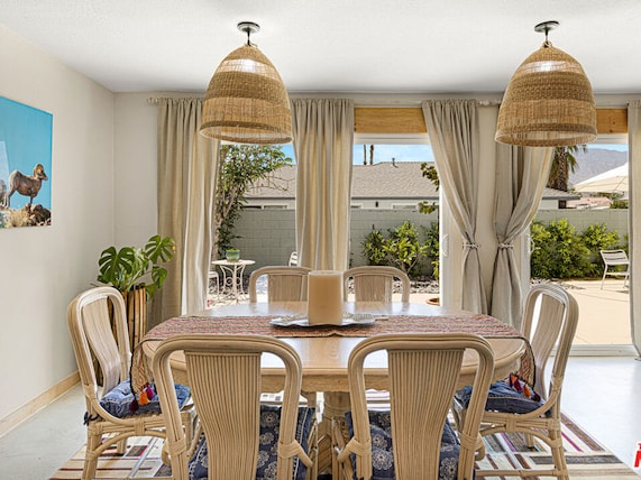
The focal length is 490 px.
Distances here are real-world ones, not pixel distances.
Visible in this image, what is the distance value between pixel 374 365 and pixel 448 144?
120 inches

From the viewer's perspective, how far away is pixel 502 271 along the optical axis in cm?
431

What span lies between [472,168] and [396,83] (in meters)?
1.01

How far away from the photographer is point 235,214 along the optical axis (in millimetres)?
4606

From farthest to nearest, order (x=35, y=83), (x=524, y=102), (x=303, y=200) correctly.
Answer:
(x=303, y=200)
(x=35, y=83)
(x=524, y=102)

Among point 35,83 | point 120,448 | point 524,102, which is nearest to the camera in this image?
point 524,102

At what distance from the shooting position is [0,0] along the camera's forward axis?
2612 mm

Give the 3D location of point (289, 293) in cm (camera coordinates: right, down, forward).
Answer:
(-20, 35, 319)

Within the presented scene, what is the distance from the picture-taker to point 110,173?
173 inches

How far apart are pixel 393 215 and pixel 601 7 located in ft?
7.99

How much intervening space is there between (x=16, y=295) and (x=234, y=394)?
239 centimetres

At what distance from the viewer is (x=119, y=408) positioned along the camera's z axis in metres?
2.11

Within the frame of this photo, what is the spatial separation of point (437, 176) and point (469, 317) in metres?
2.32

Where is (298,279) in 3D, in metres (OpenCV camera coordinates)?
(-0.15, 0.26, 3.20)

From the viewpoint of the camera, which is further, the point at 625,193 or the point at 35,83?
the point at 625,193

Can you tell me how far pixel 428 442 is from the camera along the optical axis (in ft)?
4.76

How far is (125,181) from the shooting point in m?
4.44

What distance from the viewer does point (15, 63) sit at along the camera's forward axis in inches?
122

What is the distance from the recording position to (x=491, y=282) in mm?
4403

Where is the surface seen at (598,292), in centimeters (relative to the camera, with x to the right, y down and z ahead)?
(272, 51, 475)

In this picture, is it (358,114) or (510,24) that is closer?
(510,24)

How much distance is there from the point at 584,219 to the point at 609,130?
0.85 m
